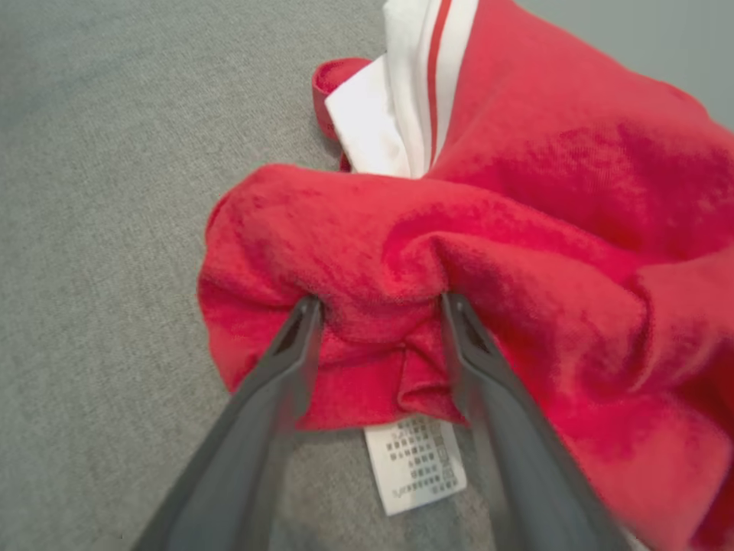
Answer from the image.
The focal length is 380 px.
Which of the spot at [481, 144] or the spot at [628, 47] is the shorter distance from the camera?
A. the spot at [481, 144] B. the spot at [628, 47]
A.
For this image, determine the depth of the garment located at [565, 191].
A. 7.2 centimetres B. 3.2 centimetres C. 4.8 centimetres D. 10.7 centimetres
D.
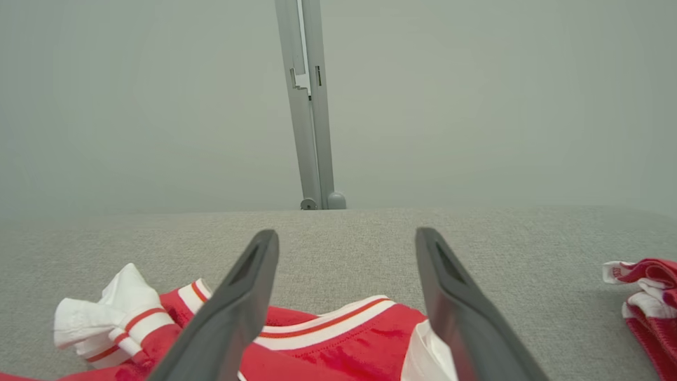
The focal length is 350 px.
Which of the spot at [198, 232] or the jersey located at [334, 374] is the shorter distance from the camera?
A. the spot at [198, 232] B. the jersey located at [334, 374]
B.
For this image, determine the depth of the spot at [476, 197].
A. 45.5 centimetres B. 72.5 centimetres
B.
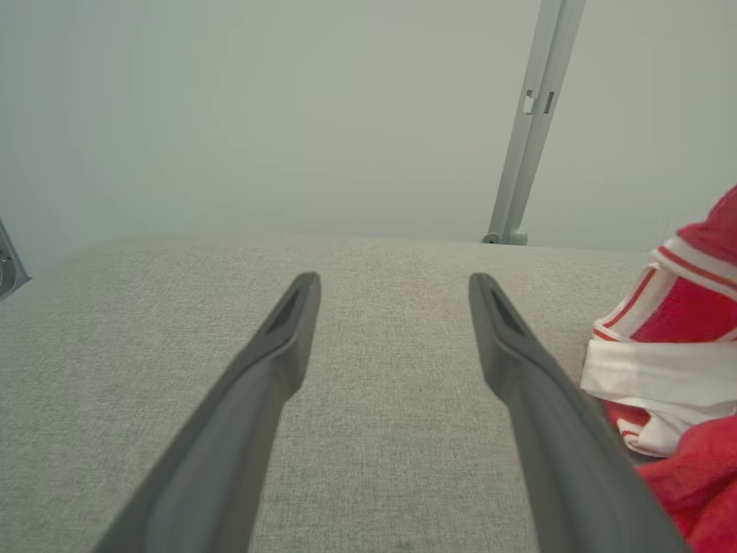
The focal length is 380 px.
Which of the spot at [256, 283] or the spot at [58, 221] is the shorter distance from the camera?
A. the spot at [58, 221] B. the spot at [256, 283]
B.
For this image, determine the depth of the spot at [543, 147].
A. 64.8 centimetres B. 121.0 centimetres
A.
